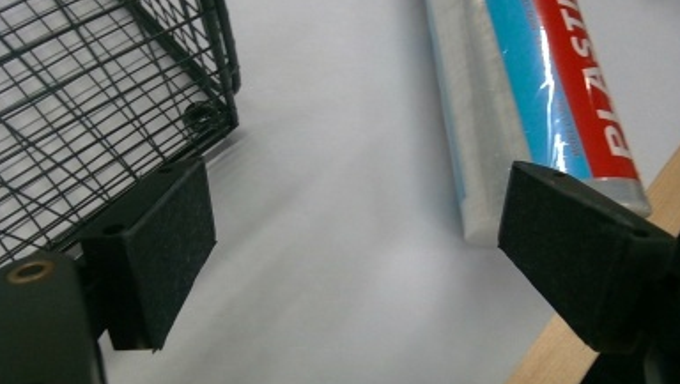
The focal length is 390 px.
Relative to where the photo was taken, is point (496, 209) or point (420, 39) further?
point (420, 39)

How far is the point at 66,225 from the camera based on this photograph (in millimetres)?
152

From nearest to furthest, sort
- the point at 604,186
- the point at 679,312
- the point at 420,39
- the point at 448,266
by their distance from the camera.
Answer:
the point at 679,312
the point at 604,186
the point at 448,266
the point at 420,39

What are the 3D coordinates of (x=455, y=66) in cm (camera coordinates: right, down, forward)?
(4.8, -5.3, 16.1)

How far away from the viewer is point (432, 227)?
172 millimetres

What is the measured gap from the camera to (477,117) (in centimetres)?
14.9

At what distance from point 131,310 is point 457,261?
0.436 feet

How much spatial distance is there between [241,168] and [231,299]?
0.056 meters

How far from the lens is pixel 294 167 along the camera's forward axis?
6.83 inches

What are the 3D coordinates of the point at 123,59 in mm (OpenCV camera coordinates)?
(-101, -62, 176)

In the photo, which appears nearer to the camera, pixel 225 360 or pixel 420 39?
pixel 225 360

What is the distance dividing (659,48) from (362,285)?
0.735 ft

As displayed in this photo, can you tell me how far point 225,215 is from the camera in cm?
16.3

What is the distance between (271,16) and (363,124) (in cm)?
7.6

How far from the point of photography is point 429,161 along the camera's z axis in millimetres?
183

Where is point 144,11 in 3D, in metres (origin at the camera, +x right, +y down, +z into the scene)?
(-0.096, -0.089, 0.185)

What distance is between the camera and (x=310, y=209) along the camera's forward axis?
0.168 meters

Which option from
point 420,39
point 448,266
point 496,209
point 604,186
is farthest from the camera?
point 420,39

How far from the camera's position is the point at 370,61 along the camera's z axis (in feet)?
0.640

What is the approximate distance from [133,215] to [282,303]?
0.093 metres

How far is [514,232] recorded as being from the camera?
98 mm

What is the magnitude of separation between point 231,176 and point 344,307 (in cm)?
7.4

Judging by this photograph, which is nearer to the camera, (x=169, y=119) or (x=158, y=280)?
(x=158, y=280)
